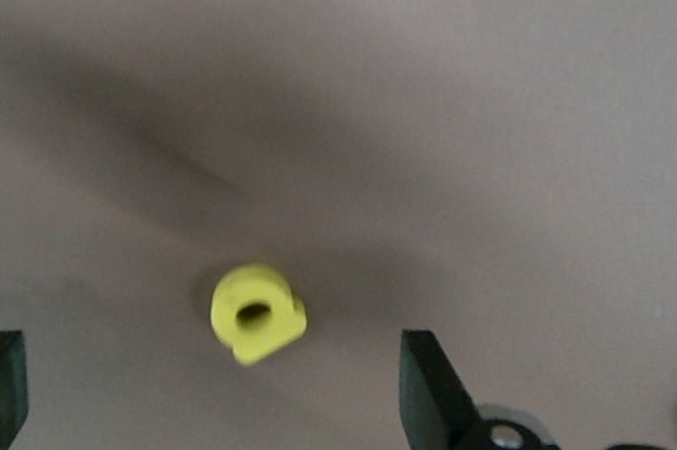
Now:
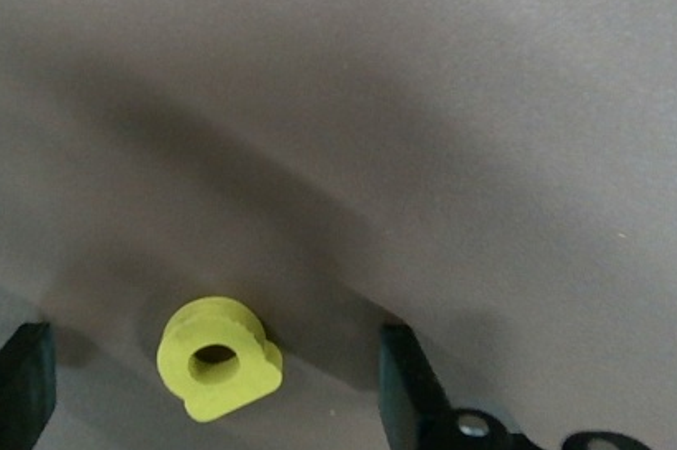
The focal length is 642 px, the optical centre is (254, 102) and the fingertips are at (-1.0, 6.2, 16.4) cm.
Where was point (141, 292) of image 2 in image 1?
[189, 261]
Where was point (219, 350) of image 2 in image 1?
[257, 306]
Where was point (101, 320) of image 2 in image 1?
[159, 286]
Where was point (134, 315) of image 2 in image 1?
[189, 282]
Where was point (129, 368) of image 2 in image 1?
[187, 323]
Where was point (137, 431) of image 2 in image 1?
[194, 375]
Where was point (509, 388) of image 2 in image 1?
[469, 329]
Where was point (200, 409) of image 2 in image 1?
[245, 354]
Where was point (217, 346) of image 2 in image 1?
[256, 304]
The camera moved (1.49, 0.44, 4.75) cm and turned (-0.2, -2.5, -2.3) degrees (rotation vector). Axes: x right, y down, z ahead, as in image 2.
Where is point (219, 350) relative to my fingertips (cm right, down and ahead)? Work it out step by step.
In image 1: (257, 306)
Lens distortion: small
Without the rotation = (257, 306) rotated by (0.2, 2.5, 2.3) degrees = (277, 304)
Disparity in x = 277 − 219 = 58 px
Pixels from centre = 277 − 254 = 23 px
Depth = (focal length × move right − pixels from centre × move ahead) ÷ disparity = (642 × 1.49 − 23 × 4.75) ÷ 58 = (956.58 − 109.25) ÷ 58 = 847.33 ÷ 58 = 14.6 cm
Right of the camera = (x − centre x) × depth ÷ focal length = (219 − 254) × 14.6 ÷ 642 = -0.8 cm
Down from the camera = (y − centre y) × depth ÷ focal length = (350 − 102) × 14.6 ÷ 642 = 5.6 cm
Offset = (right, down, depth) − fingertips = (-0.8, 5.6, 14.6) − (-1.0, 6.2, 16.4) = (0.2, -0.6, -1.8) cm
Between the fingers? yes
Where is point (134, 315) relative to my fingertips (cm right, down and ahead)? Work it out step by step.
In image 1: (189, 282)
Lens distortion: small
Without the rotation = (189, 282) rotated by (0.2, 2.5, 2.3) degrees = (210, 277)
Disparity in x = 210 − 134 = 76 px
Pixels from centre = 210 − 254 = -44 px
Depth = (focal length × move right − pixels from centre × move ahead) ÷ disparity = (642 × 1.49 − (-44) × 4.75) ÷ 76 = (956.58 − (-209)) ÷ 76 = 1165.58 ÷ 76 = 15.3 cm
Right of the camera = (x − centre x) × depth ÷ focal length = (134 − 254) × 15.3 ÷ 642 = -2.9 cm
Down from the camera = (y − centre y) × depth ÷ focal length = (315 − 102) × 15.3 ÷ 642 = 5.1 cm
Offset = (right, down, depth) − fingertips = (-2.9, 5.1, 15.3) − (-1.0, 6.2, 16.4) = (-1.9, -1.1, -1.1) cm
Between the fingers? maybe
